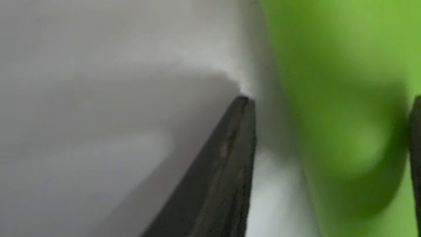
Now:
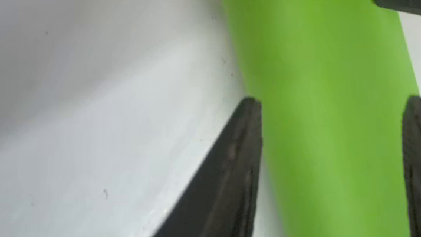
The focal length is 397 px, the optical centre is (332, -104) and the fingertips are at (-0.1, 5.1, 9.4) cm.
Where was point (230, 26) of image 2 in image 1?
[266, 17]
